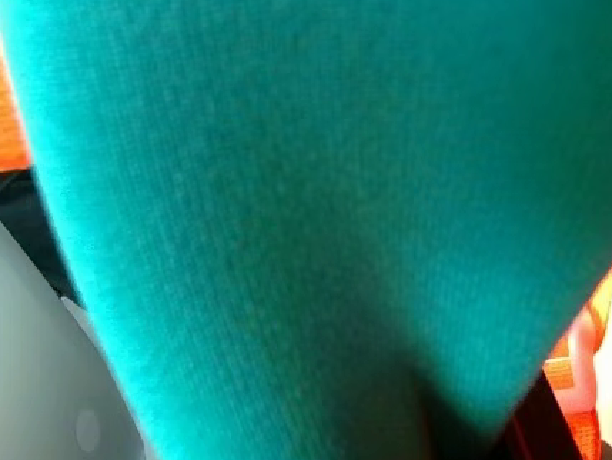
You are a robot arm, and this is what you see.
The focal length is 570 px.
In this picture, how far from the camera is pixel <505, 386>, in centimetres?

6.2

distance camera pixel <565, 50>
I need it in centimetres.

5.0

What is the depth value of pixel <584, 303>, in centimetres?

6.0

